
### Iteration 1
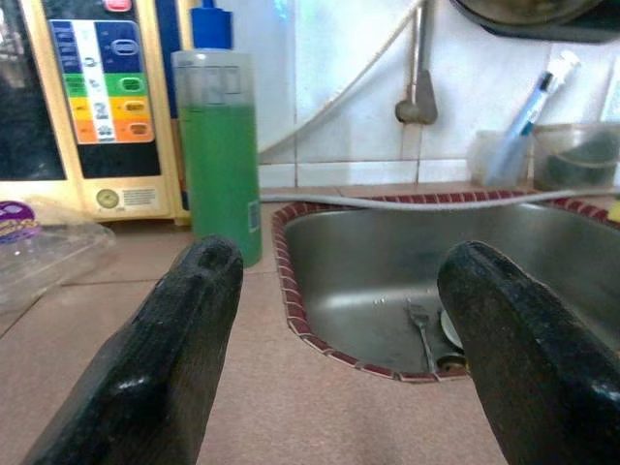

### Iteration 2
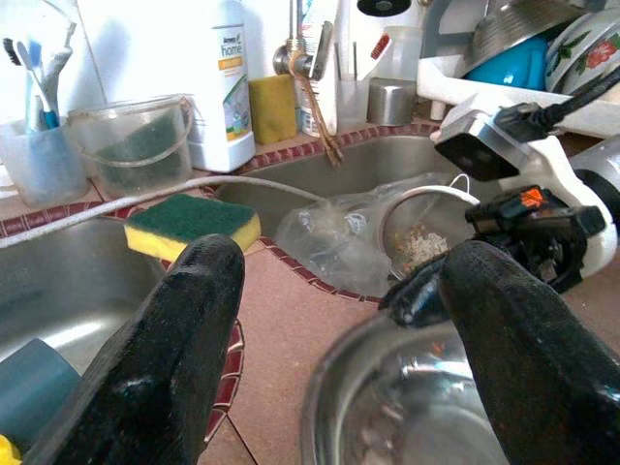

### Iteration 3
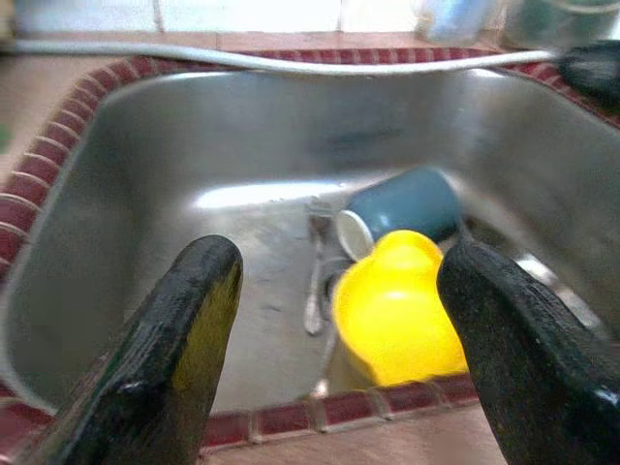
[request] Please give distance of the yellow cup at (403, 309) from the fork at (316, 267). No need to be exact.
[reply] The distance is about 107 mm.
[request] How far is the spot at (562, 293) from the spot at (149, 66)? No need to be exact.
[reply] They're about 404 mm apart.
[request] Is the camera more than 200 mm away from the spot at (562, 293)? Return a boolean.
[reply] true
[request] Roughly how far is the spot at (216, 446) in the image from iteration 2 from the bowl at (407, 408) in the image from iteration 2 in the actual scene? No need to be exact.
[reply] 96 mm
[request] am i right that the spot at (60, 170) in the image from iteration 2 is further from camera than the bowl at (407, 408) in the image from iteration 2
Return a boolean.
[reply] true
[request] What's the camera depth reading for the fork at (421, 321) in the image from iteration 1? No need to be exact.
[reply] I'd estimate 515 mm.
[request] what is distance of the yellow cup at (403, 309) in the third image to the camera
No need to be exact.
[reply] Its depth is about 295 mm.
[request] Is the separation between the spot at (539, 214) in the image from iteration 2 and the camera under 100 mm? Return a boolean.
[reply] false
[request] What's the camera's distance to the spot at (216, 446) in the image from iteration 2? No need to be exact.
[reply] 185 mm.
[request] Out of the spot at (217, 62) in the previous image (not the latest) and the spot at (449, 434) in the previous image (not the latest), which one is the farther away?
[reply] The spot at (217, 62) in the previous image (not the latest), I'd say.
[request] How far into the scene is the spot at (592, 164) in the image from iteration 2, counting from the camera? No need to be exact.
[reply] Approximately 220 mm.
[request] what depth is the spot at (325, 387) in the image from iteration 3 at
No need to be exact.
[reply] Maybe 287 mm.
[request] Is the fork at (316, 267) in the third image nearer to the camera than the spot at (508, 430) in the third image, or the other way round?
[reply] It's the spot at (508, 430) in the third image.
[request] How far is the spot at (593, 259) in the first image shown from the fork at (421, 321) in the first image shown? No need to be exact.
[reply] Around 220 mm.
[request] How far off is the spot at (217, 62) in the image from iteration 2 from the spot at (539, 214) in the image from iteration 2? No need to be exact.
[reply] Estimated: 352 mm.
